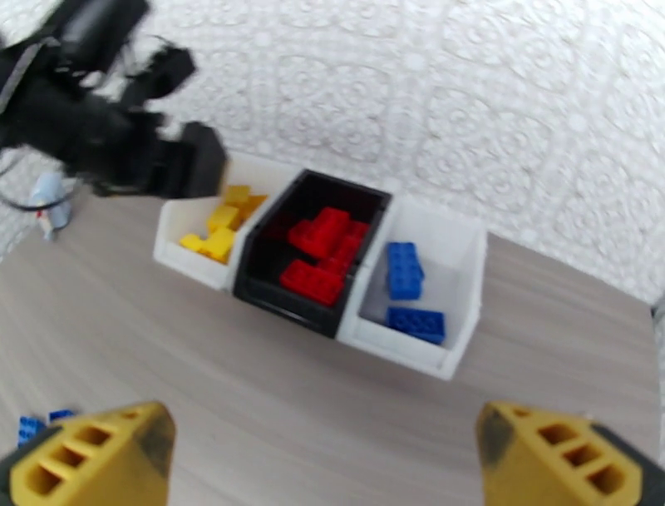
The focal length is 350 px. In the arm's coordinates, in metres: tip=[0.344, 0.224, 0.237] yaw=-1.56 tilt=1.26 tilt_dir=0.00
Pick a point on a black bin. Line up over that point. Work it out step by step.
Black bin: at (283, 300)
Spot straight below the gripper: (325, 494)
Gap right in the image ≈ -0.044 m
Gap up in the image ≈ 0.184 m
Image right, in the arm's axes = (cos(yaw), sin(yaw)) = (cos(-1.56), sin(-1.56)) = (0.011, -1.000)
Image up, in the arm's axes = (-sin(yaw), cos(yaw)) = (1.000, 0.011)
Move = gap right * image right + gap up * image up = -0.044 * (0.011, -1.000) + 0.184 * (1.000, 0.011) = (0.184, 0.046) m
New position = tip + move = (0.344, 0.224) + (0.184, 0.046) = (0.528, 0.270) m
Distance to move = sqrt(0.184^2 + 0.046^2) = 0.190 m
Lined up to begin with (within 0.02 m)? 0.190 >= 0.02, so no
